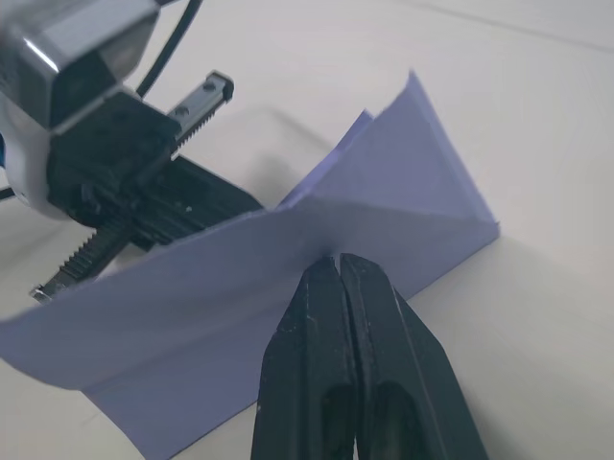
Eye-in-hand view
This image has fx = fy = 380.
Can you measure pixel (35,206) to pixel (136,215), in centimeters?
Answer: 3.8 centimeters
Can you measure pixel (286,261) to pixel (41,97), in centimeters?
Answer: 7.8 centimeters
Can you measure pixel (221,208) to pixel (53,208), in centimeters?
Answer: 6.5 centimeters
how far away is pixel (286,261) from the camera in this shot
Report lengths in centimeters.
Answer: 8.9 centimeters
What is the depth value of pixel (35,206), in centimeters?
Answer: 13.8 centimeters
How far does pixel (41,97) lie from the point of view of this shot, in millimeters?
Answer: 98 millimeters
